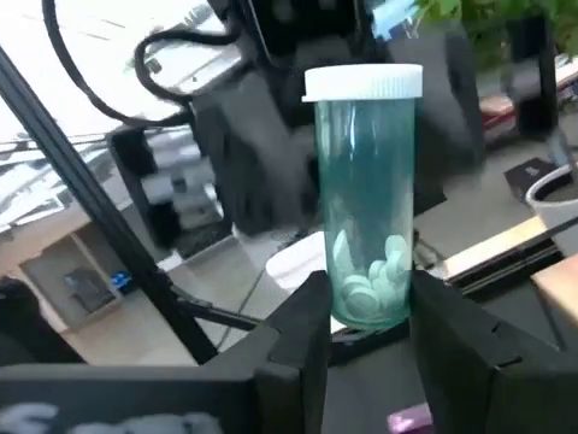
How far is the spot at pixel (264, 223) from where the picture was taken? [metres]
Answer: Roughly 0.158m.
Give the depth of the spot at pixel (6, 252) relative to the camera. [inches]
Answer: Roughly 176.0in.
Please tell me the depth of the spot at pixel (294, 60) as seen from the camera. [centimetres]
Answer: Roughly 16.6cm.
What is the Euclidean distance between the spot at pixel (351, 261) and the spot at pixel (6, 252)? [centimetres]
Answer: Roughly 532.8cm.
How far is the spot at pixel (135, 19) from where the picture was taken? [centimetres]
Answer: Roughly 353.9cm.
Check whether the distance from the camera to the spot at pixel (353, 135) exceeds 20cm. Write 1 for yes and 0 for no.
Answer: 0
